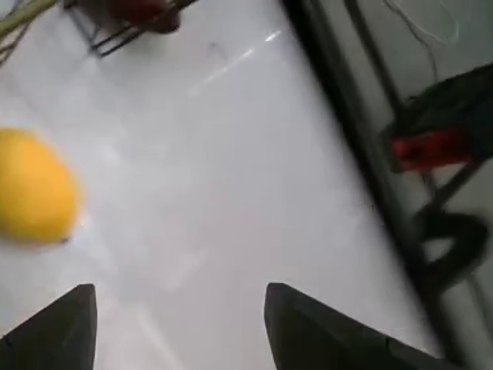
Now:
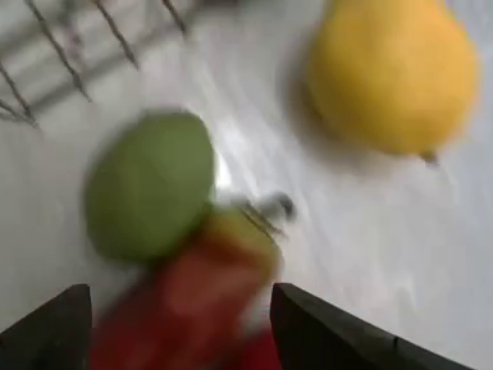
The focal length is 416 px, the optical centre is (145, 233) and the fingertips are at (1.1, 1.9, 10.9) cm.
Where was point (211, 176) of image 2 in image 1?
out of view
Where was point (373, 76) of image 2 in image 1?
[2, 199]
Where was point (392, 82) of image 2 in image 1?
[17, 202]
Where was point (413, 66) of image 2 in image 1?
[30, 188]
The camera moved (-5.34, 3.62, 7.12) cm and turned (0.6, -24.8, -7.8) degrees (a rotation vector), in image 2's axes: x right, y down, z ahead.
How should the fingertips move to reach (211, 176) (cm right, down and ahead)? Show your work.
Same point in image 1: out of view, so can't triangulate
Depth by eye ≈ 14.7 cm
Right of the camera = (x − centre x) × depth ÷ focal length = (211 − 145) × 14.7 ÷ 416 = 2.3 cm
Down from the camera = (y − centre y) × depth ÷ focal length = (176 − 233) × 14.7 ÷ 416 = -2.0 cm
From the fingertips = (right, down, depth) − fingertips = (2.3, -2.0, 14.7) − (1.1, 1.9, 10.9) = (1.2, -3.9, 3.8) cm
If I closed now, would that point be between the fingertips? no
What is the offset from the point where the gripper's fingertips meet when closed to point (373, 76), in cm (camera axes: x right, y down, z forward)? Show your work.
Same point in image 1: (2, 199)
Lens distortion: small
Without the rotation = (2, 199) rotated by (-0.6, 24.8, 7.8) degrees = (192, 199)
Disparity in x = 192 − 373 = -181 px
Pixels from centre = 192 − 145 = 47 px
Depth = (focal length × move right − pixels from centre × move ahead) ÷ disparity = (416 × (-5.34) − 47 × 7.12) ÷ (-181) = (-2221.44 − 334.64) ÷ (-181) = -2556.08 ÷ (-181) = 14.1 cm
Right of the camera = (x − centre x) × depth ÷ focal length = (373 − 145) × 14.1 ÷ 416 = 7.7 cm
Down from the camera = (y − centre y) × depth ÷ focal length = (76 − 233) × 14.1 ÷ 416 = -5.3 cm
From the fingertips = (right, down, depth) − fingertips = (7.7, -5.3, 14.1) − (1.1, 1.9, 10.9) = (6.6, -7.2, 3.2) cm
If I closed now, would that point be between the fingertips? no
